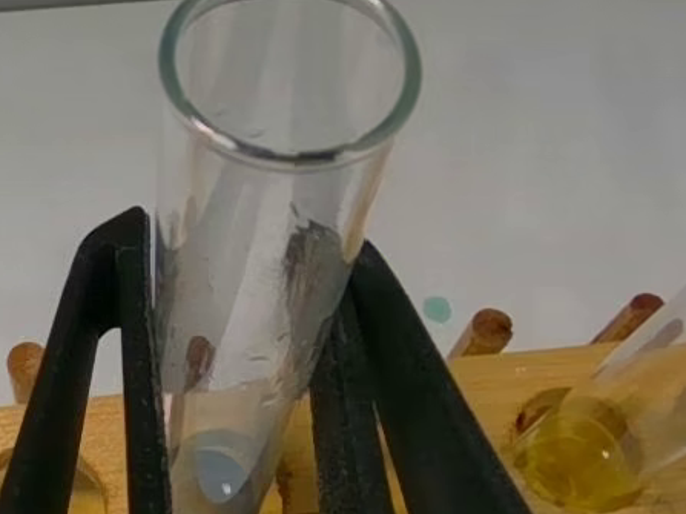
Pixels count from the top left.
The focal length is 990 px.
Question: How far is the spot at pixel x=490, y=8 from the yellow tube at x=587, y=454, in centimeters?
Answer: Approx. 22.7 cm.

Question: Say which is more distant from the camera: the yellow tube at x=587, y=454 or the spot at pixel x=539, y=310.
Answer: The spot at pixel x=539, y=310.

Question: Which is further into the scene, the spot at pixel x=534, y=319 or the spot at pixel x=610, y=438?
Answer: The spot at pixel x=534, y=319.

